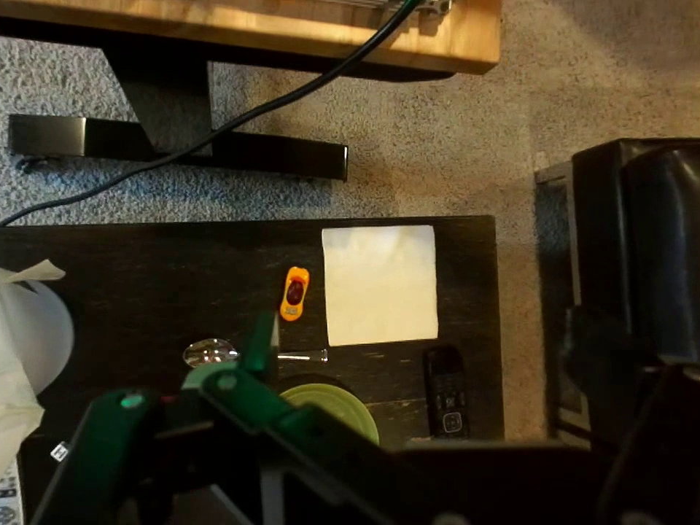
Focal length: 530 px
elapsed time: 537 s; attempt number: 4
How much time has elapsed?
The elapsed time is 537 s.
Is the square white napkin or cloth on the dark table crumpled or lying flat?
Lying flat
depth from camera for pixel (579, 315)
Report lengths in metres. Tell me briefly.
Its depth is about 0.156 m.
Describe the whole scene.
The camera looks down at a dark table on a carpeted floor, with household items such as a spoon and a small toy car spread across it. Part of a robot arm or gripper covers the lower area. A wooden surface with a black cable runs along the top, and a dark padded seat is on the right.
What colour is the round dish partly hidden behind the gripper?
The round dish is green.
